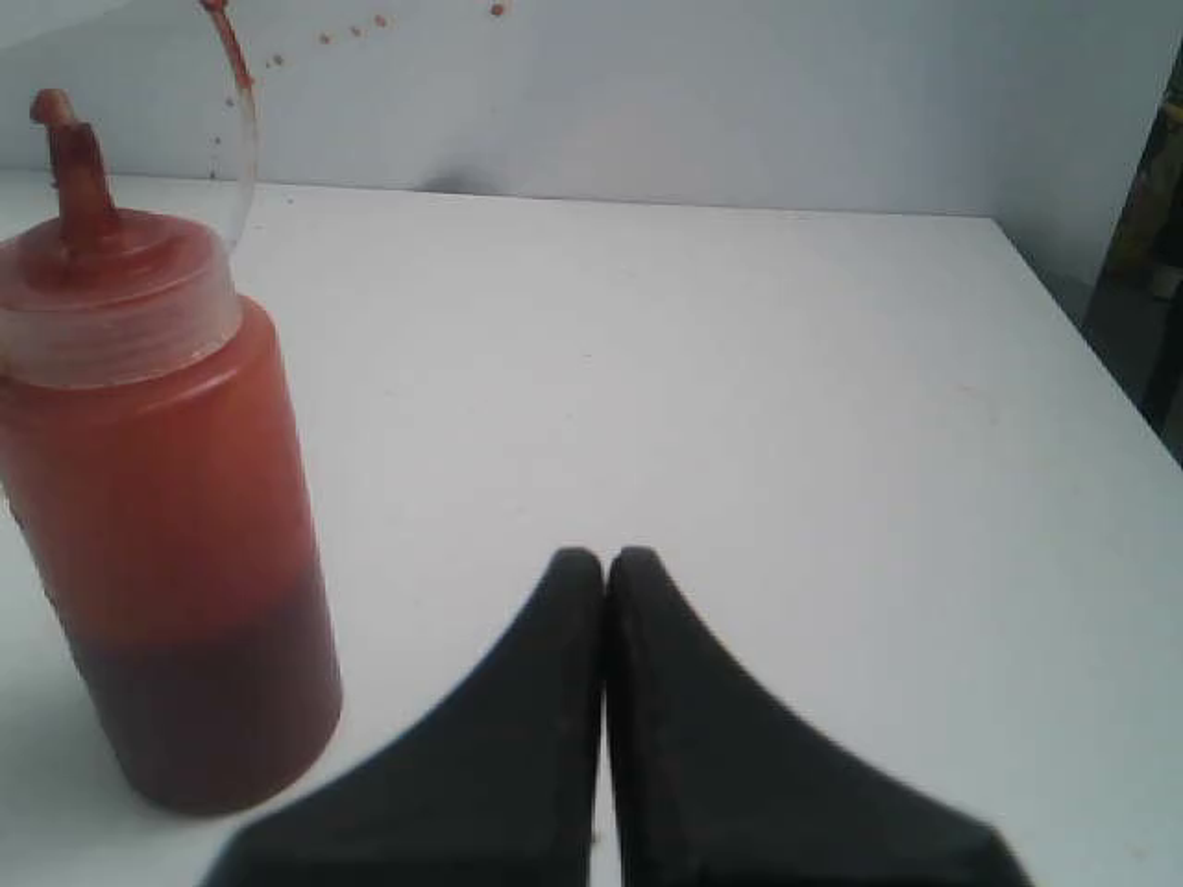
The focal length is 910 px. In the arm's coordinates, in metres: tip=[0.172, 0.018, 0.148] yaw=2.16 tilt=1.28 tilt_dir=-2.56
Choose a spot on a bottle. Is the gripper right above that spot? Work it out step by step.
Bottle: at (154, 472)
Going straight down, the gripper lands: below the image
Offset right in the image ≈ -0.099 m
Offset up in the image ≈ 0.086 m
Image right, in the arm's axes = (cos(yaw), sin(yaw)) = (cos(2.16), sin(2.16)) = (-0.556, 0.831)
Image up, in the arm's axes = (-sin(yaw), cos(yaw)) = (-0.831, -0.556)
Move = offset right × image right + offset up × image up = -0.099 × (-0.556, 0.831) + 0.086 × (-0.831, -0.556) = (-0.016, -0.130) m
Goal = tip + move = (0.172, 0.018) + (-0.016, -0.130) = (0.156, -0.112) m
Distance to move = √((-0.016)² + (-0.130)²) = 0.131 m
Lined up (within 0.02 m)? 0.131 ≥ 0.02, so no
